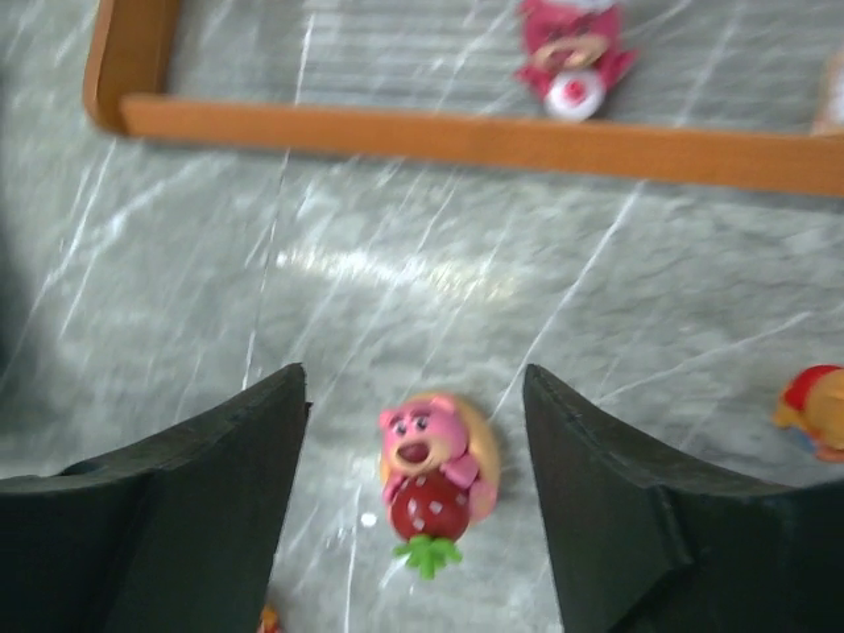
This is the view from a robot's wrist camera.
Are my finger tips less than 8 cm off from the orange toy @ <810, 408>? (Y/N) N
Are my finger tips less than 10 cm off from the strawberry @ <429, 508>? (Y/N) Y
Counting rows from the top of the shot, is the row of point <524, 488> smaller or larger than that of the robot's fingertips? larger
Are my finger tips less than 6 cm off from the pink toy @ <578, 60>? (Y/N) N
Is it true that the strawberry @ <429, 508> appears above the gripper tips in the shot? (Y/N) N
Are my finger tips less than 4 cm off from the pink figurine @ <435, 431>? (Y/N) N
